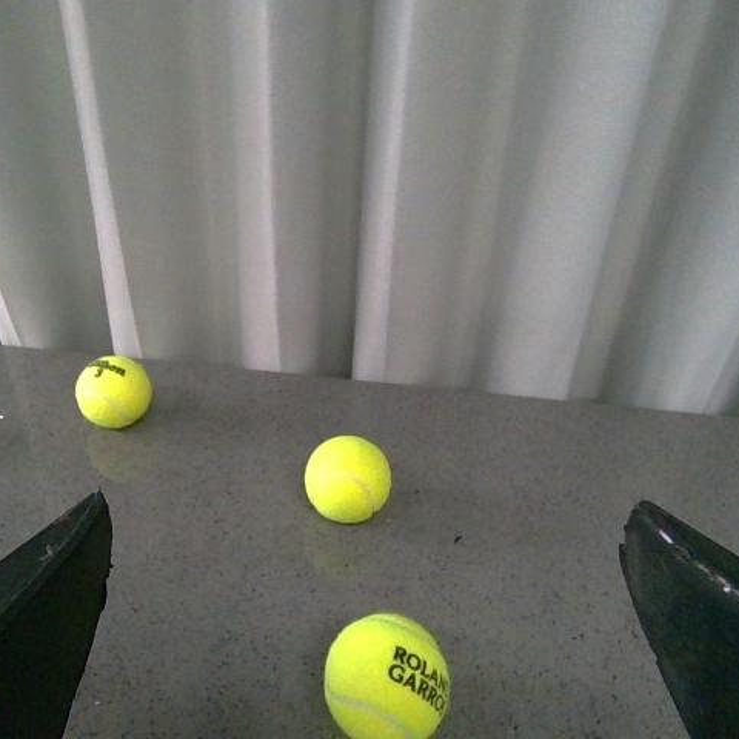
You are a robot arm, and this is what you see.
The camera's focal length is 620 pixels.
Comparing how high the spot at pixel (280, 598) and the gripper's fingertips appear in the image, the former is lower.
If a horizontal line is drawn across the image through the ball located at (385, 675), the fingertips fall above it.
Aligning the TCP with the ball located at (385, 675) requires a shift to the right.
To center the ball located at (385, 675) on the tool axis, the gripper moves 3.0 cm right and 20.8 cm down.
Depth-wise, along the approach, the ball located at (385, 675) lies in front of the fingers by 11.1 cm.
